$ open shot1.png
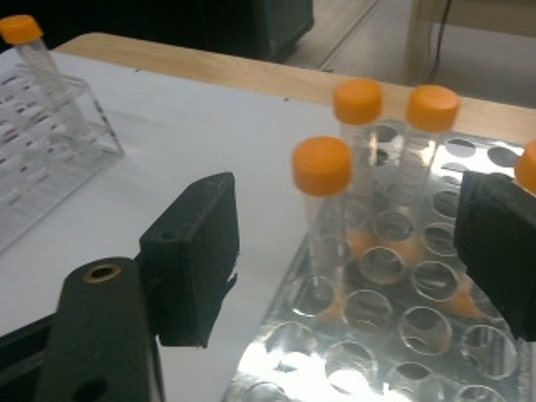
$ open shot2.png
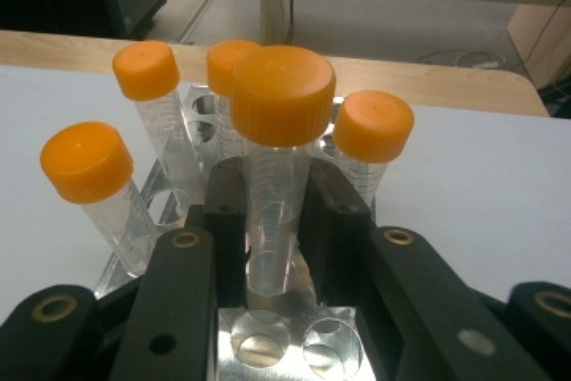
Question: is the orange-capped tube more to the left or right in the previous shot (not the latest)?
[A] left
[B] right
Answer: B

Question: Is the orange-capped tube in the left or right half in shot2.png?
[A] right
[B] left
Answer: A

